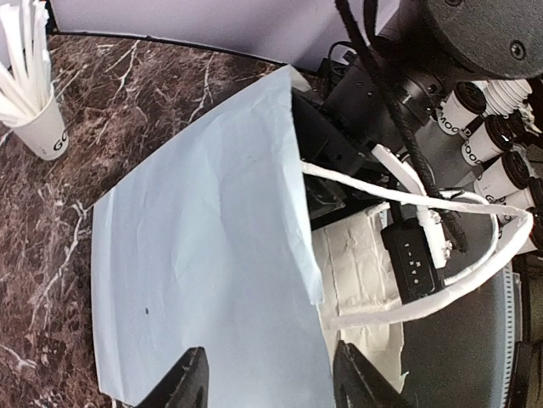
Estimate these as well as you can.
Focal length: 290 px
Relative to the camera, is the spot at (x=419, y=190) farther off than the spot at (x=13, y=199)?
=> No
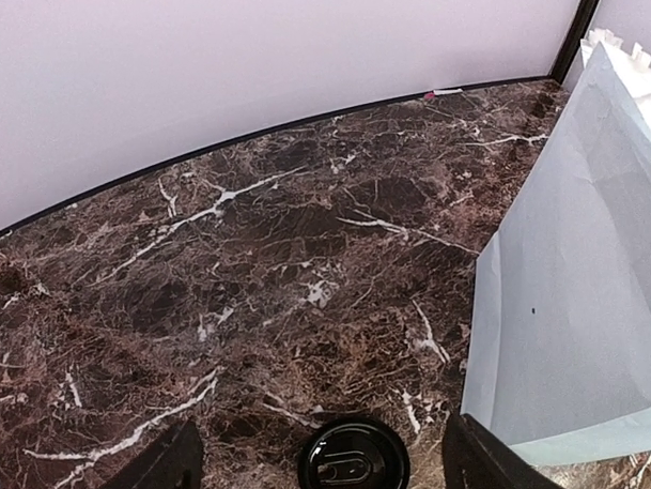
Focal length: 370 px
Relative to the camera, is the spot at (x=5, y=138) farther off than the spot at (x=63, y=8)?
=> Yes
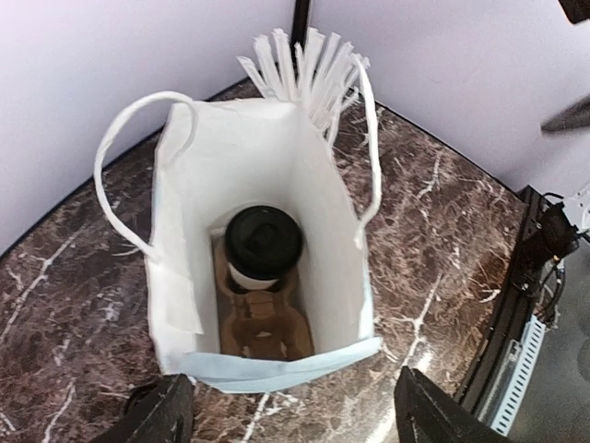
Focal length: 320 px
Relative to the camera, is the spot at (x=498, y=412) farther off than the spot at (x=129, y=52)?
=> No
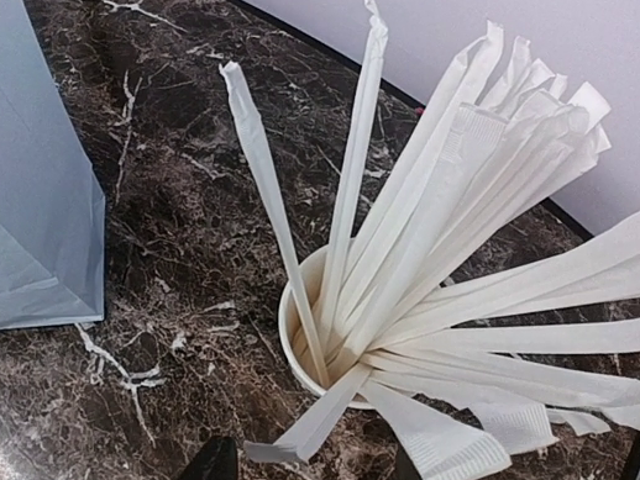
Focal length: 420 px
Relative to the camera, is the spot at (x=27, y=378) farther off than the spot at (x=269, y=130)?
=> No
